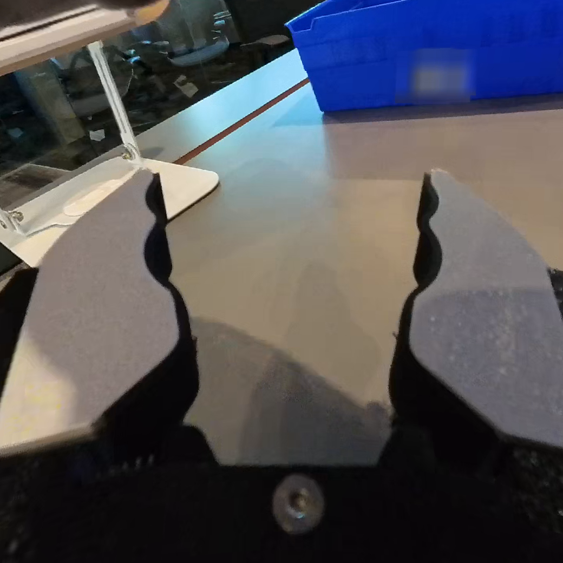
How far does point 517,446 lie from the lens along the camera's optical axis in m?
0.064

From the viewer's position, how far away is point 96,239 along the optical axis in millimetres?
96

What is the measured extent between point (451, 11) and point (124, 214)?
35.6 centimetres

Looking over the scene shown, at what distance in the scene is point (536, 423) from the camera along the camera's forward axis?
0.215ft

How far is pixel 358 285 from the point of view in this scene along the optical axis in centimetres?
24.6

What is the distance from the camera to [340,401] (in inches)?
7.79

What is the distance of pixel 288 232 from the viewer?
30.4cm

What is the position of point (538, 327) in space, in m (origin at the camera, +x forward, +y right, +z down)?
(0.078, 0.045, 0.007)

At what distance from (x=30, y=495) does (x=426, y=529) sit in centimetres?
4.7

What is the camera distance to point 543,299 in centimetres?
8.2

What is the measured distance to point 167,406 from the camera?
0.251 ft

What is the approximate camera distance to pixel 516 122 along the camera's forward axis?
332 mm

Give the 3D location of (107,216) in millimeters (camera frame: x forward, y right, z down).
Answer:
(102, -40, -17)

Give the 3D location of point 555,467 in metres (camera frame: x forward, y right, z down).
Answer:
(0.062, 0.036, 0.023)
